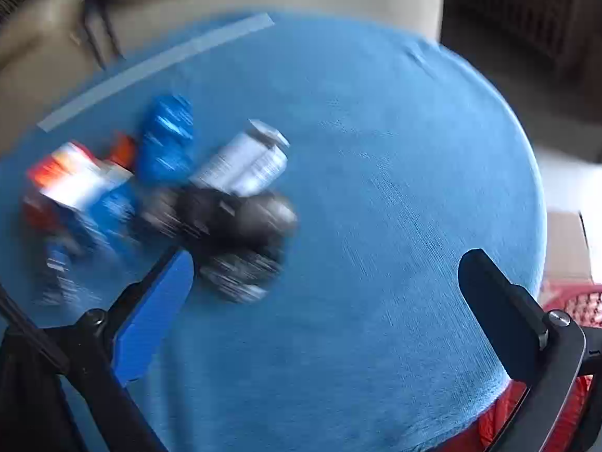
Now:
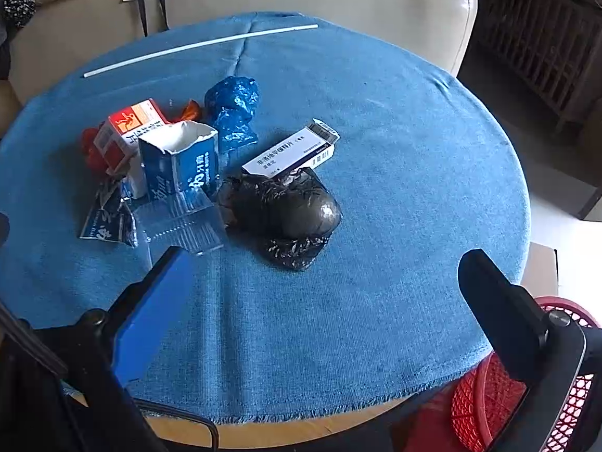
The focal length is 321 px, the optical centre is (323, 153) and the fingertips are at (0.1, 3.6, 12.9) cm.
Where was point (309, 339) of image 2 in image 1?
[261, 404]
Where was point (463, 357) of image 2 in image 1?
[466, 405]
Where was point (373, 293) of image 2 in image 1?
[338, 338]
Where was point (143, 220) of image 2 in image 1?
[83, 276]
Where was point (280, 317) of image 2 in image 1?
[227, 378]
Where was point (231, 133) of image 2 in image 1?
[166, 162]
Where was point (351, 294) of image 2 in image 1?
[310, 343]
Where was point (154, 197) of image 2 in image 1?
[89, 251]
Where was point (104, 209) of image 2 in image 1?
[50, 269]
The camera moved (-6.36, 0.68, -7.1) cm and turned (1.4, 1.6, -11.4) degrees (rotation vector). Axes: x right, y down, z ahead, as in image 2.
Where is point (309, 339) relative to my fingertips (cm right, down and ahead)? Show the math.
In image 1: (261, 404)
Lens distortion: too large to triangulate
Estimated depth ~ 22.1 cm
Right of the camera ~ -1.1 cm
Down from the camera ~ 14.5 cm
Offset = (right, down, depth) - fingertips = (-1.1, 14.5, 22.1) - (0.1, 3.6, 12.9) = (-1.2, 10.9, 9.2) cm
Would the fingertips close on that exact spot? no
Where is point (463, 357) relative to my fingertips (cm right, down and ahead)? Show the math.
In image 1: (466, 405)
Lens distortion: too large to triangulate
Estimated depth ~ 21.0 cm
Right of the camera ~ 11.8 cm
Down from the camera ~ 17.1 cm
Offset = (right, down, depth) - fingertips = (11.8, 17.1, 21.0) - (0.1, 3.6, 12.9) = (11.7, 13.5, 8.1) cm
Would the fingertips close on that exact spot? no
